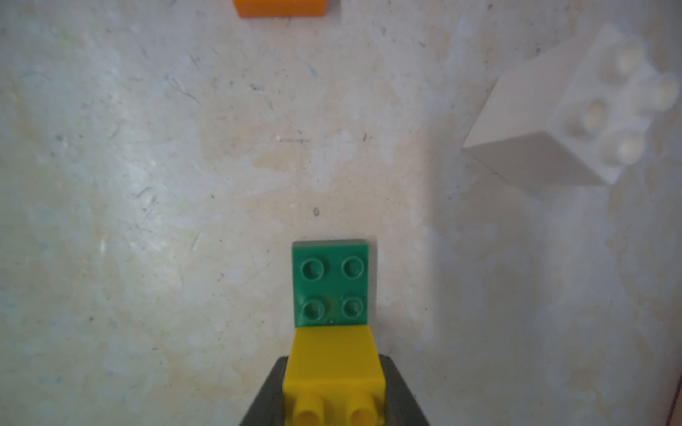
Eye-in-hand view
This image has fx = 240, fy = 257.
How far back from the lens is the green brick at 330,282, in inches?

3.7 in

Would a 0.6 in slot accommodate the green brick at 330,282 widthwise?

no

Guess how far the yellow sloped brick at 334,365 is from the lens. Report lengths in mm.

77 mm

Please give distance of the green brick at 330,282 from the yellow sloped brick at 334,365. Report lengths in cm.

2.8 cm

